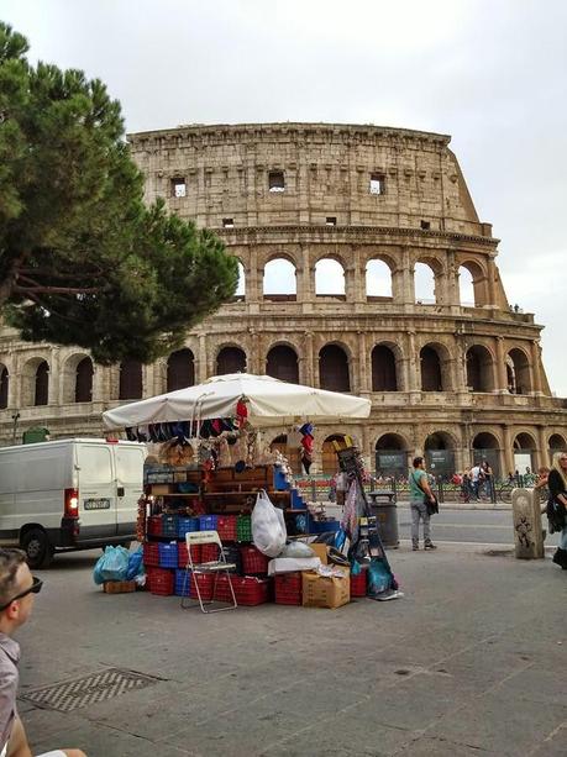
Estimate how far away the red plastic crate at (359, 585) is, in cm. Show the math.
Edges: (362, 569), (362, 598)
Real size ≈ 32.9 cm
Size in the image = 598 - 569 = 29 px
Focal length ≈ 630 px
Depth = focal length · real size / size in the image = 630 · 32.9 / 29 = 714.7 cm
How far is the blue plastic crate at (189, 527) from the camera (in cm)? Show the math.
Edges: (182, 516), (182, 540)
Real size ≈ 30.4 cm
Size in the image = 540 - 516 = 24 px
Depth = focal length · real size / size in the image = 630 · 30.4 / 24 = 798.0 cm
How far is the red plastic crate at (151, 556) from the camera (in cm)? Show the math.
Edges: (151, 542), (151, 566)
Real size ≈ 31.7 cm
Size in the image = 566 - 542 = 24 px
Depth = focal length · real size / size in the image = 630 · 31.7 / 24 = 832.1 cm
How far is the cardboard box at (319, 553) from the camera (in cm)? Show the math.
Edges: (322, 543), (322, 564)
Real size ≈ 25.0 cm
Size in the image = 564 - 543 = 21 px
Depth = focal length · real size / size in the image = 630 · 25.0 / 21 = 750.0 cm
